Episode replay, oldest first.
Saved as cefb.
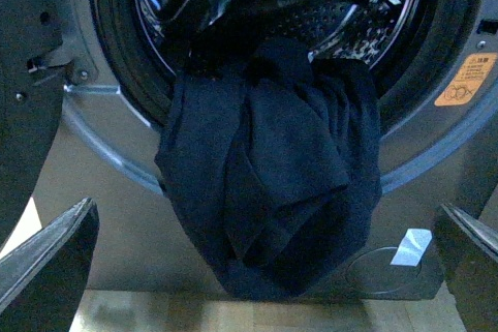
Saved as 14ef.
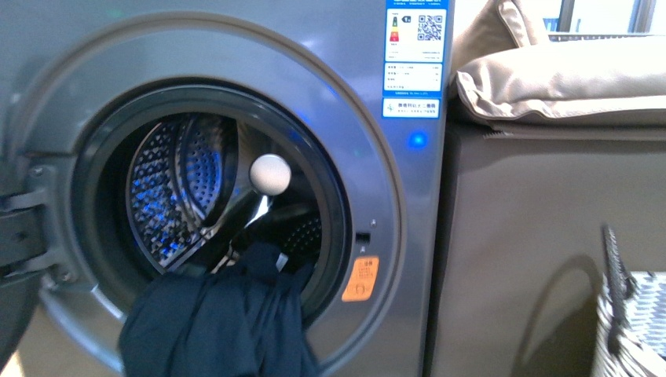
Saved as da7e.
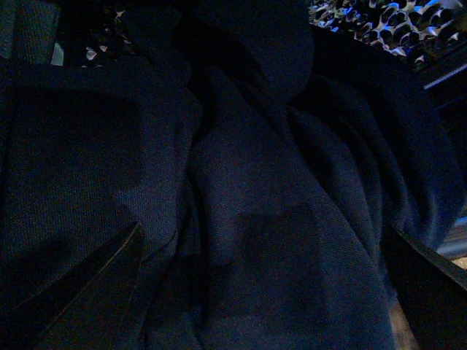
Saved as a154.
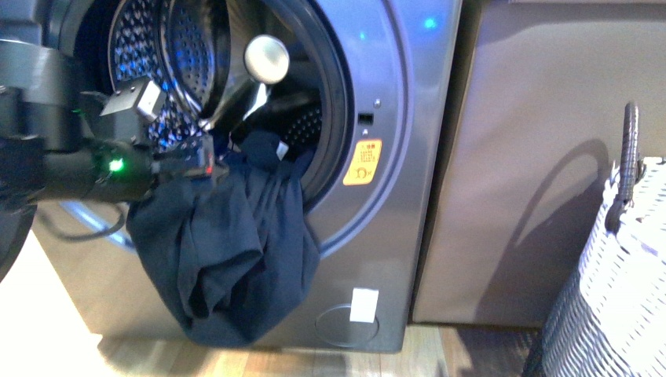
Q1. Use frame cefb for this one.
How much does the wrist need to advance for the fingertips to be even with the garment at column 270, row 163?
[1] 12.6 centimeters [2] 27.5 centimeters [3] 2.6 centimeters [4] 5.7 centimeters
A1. [2] 27.5 centimeters

